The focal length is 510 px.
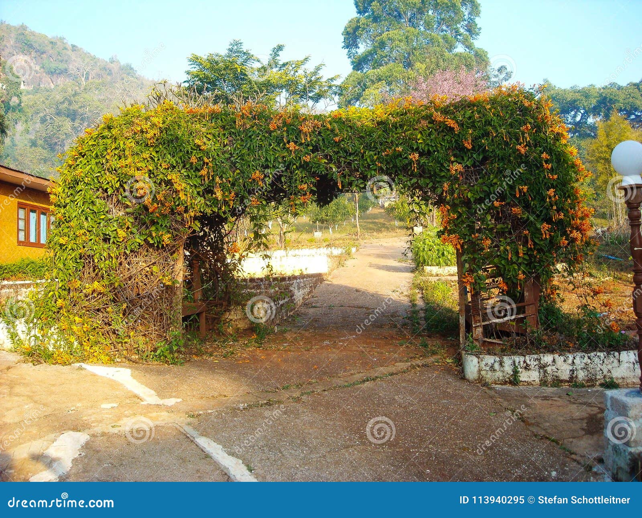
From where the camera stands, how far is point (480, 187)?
6.91 m

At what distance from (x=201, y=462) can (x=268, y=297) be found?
21.1 ft

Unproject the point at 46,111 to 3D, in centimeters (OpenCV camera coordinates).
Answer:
(-3926, -2111, 7275)

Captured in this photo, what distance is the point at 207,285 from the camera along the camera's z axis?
937 cm

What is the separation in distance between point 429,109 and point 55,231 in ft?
18.4

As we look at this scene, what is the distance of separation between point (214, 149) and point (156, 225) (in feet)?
4.53

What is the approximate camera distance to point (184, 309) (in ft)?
27.4

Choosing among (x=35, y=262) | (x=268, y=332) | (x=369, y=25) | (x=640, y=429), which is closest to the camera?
(x=640, y=429)

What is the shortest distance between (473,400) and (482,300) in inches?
69.3

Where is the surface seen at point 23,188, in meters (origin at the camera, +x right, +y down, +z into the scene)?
(-9.36, -2.21, 16.02)

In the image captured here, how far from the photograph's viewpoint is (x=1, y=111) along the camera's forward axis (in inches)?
766

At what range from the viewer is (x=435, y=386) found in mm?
6633

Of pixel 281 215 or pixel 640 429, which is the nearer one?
pixel 640 429

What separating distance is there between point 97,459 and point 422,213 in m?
5.52

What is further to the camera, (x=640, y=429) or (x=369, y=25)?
(x=369, y=25)

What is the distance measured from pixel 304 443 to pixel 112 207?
4.51 m

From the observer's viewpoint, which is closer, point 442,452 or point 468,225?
point 442,452

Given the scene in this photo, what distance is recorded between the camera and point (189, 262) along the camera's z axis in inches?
363

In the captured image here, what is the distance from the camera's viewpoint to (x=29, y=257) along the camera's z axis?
620 inches

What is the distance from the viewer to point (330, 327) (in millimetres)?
10492

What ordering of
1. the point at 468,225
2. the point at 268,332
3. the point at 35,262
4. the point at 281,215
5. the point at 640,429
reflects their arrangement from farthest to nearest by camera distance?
the point at 35,262, the point at 268,332, the point at 281,215, the point at 468,225, the point at 640,429

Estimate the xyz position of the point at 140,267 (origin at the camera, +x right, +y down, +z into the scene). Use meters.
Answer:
(-2.63, 0.13, 7.42)

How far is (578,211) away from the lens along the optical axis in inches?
273
